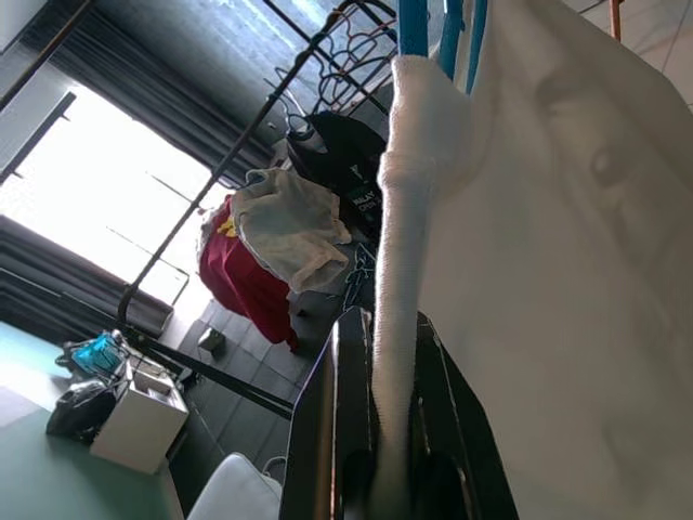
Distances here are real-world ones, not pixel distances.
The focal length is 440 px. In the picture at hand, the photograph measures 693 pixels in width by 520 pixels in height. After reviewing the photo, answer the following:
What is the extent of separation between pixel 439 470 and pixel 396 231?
0.04m

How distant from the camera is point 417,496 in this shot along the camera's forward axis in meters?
0.07

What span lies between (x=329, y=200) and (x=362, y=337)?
1100mm

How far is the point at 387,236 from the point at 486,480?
0.04 m

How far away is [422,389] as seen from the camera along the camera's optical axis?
0.235 ft

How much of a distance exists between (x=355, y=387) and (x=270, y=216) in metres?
0.95

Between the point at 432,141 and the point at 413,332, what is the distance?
3.8 cm

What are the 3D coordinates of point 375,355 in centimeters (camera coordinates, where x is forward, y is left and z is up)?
(7.4, -0.4, -1.7)

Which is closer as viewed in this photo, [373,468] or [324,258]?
[373,468]

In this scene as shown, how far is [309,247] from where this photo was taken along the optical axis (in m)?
0.96

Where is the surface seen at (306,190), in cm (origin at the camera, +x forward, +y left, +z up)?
(115.8, 11.5, 17.3)

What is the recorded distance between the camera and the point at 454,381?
75 millimetres

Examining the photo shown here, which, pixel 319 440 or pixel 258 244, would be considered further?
pixel 258 244

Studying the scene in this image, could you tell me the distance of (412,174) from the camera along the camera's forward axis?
8.0 centimetres

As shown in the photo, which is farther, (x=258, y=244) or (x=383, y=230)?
(x=258, y=244)

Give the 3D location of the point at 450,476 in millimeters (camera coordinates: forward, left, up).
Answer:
(63, -14, -32)

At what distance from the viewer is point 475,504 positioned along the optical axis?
2.49 inches

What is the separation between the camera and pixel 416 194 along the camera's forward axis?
79 millimetres

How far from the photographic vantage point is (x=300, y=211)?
1080 millimetres

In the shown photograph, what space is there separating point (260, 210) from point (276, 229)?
57 mm

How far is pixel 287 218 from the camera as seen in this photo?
1.03m
